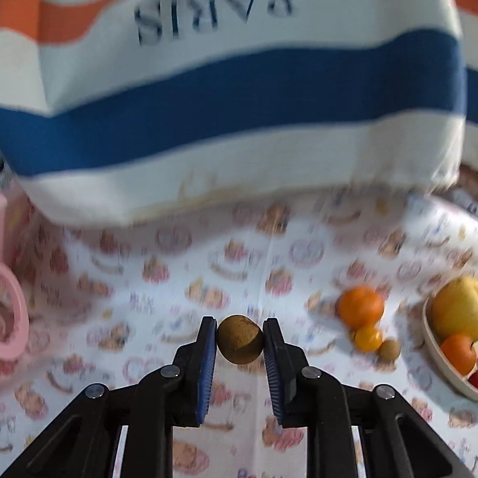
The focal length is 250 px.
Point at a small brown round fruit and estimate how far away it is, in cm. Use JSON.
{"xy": [240, 344], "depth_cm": 10.6}
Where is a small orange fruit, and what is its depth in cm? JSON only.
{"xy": [368, 339], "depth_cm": 20.7}
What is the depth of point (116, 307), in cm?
24.9
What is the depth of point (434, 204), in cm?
21.5
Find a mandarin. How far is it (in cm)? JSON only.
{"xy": [360, 307], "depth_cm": 22.9}
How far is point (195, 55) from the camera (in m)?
0.132
